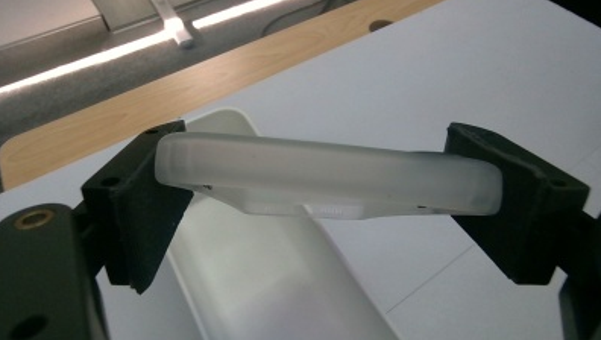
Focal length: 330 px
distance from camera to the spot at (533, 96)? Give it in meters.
approximately 0.419 meters
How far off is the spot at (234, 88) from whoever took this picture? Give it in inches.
approximately 17.5 inches
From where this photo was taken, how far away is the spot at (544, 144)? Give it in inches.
approximately 14.9 inches
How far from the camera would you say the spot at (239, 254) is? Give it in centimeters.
approximately 29.9 centimeters
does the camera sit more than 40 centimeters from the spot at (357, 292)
no
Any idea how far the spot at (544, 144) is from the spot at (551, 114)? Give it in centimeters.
approximately 5.3 centimeters
